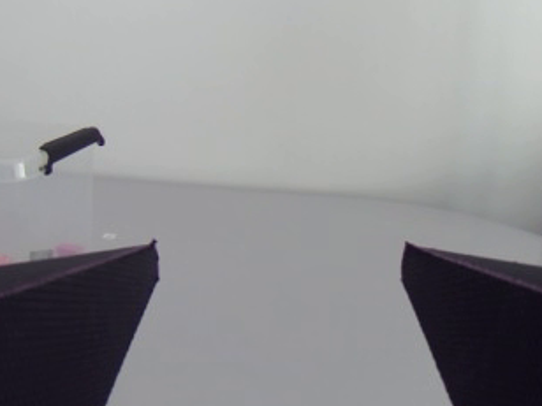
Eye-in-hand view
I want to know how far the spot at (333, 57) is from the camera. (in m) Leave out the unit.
0.733
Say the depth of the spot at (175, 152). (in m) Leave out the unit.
0.802
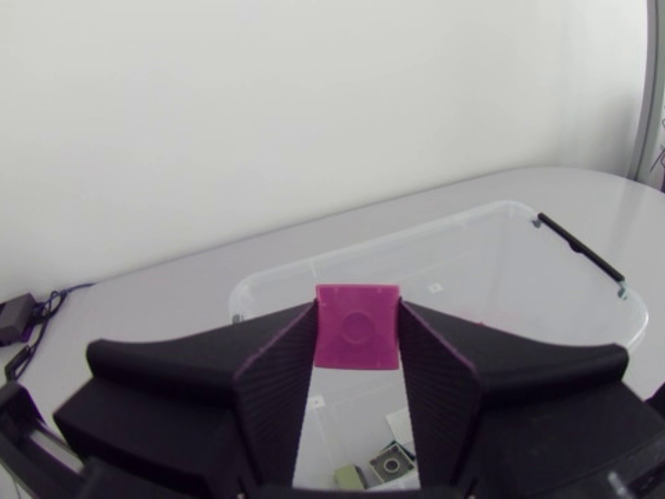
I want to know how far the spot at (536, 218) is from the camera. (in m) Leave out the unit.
0.246
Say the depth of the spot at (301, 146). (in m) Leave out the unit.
0.553
